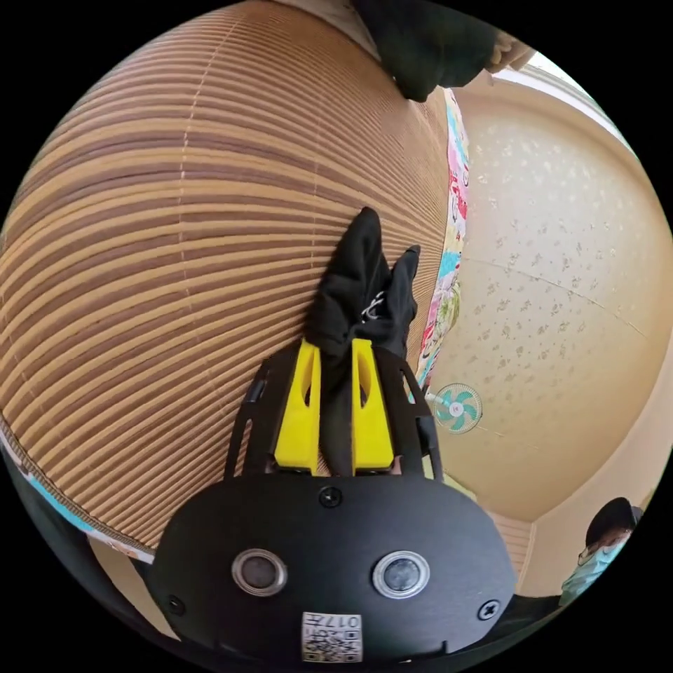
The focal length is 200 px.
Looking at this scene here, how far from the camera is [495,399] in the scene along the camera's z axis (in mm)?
1335

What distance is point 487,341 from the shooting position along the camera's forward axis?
48.43 inches

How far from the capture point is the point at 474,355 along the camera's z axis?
132.8 cm

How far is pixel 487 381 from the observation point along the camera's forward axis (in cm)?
132.9

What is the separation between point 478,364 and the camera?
1335mm

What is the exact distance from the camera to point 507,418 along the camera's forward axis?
1301 millimetres

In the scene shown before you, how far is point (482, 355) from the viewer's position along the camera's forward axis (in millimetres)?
1290

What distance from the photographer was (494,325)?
1.16 metres

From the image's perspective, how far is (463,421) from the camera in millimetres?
1236
